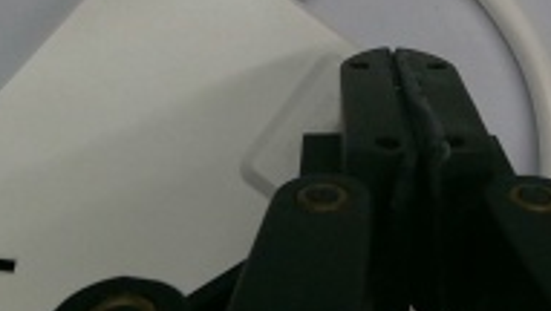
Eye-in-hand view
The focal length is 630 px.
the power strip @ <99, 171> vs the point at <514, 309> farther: the power strip @ <99, 171>
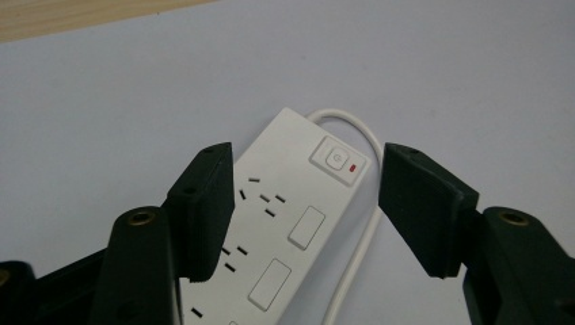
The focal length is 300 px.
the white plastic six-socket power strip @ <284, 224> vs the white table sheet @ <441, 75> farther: the white table sheet
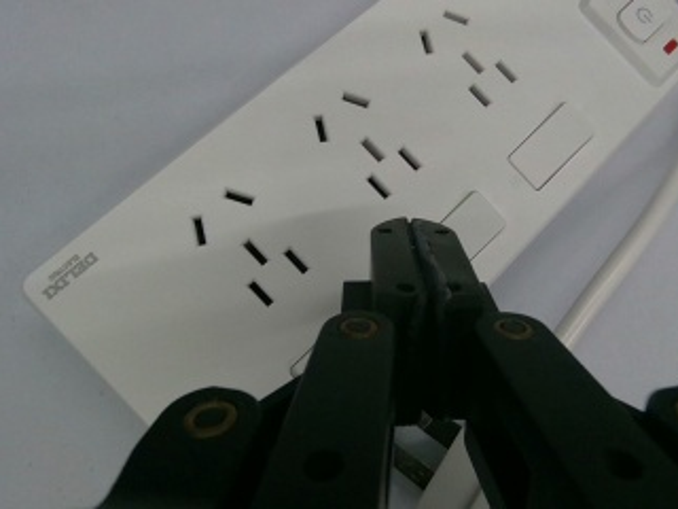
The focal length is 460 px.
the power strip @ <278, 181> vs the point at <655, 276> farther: the point at <655, 276>
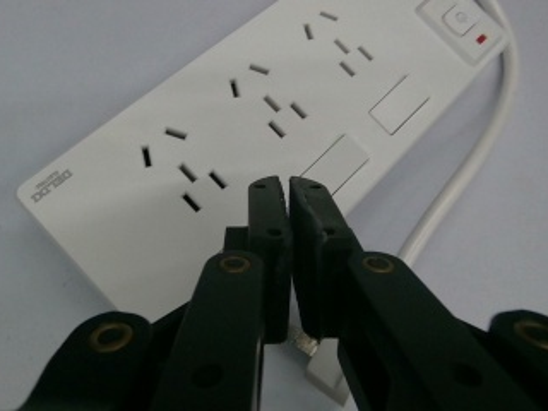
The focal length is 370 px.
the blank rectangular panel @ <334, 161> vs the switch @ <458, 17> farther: the switch
